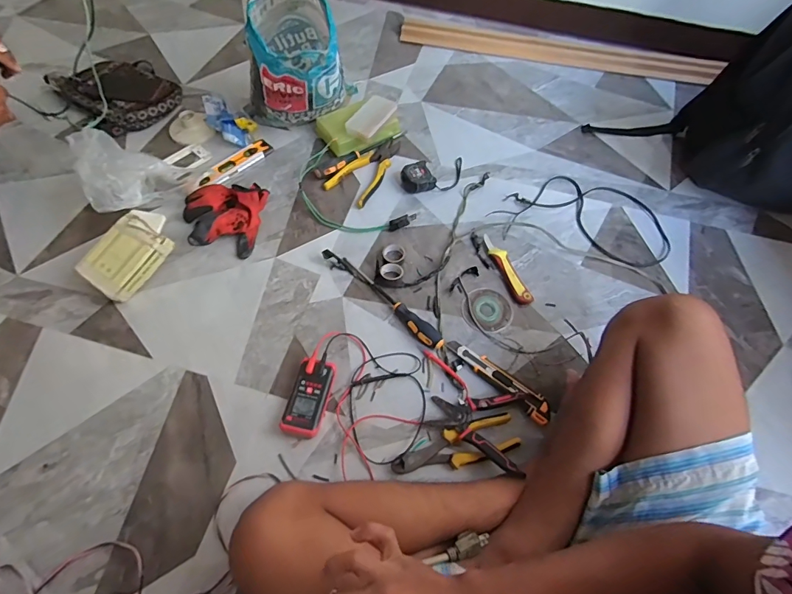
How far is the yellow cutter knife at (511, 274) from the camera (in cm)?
80.2
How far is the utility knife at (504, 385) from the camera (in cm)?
69.6
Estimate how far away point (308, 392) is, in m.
0.651
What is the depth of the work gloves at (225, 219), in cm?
83.5
